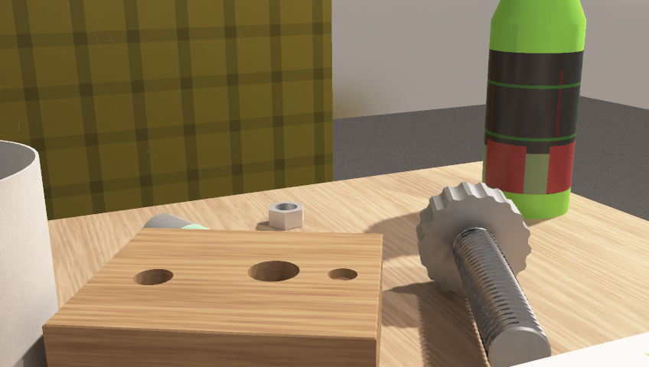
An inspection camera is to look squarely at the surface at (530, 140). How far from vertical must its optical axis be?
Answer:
90°
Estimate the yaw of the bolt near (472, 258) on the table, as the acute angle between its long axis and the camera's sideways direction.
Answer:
87°
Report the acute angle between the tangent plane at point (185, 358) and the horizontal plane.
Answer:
90°
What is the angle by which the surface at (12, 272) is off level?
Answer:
90°
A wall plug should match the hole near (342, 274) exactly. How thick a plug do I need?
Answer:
11 millimeters
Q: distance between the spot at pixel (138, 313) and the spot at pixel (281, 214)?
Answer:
178 millimeters
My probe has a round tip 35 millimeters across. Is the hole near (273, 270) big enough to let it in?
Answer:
no
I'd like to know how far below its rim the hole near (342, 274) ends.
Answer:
3 millimeters
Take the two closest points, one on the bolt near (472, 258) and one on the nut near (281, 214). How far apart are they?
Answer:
92 millimeters
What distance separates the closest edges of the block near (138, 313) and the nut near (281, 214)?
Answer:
97 millimeters
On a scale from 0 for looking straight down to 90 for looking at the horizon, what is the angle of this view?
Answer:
73°
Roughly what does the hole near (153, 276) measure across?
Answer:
14 millimeters
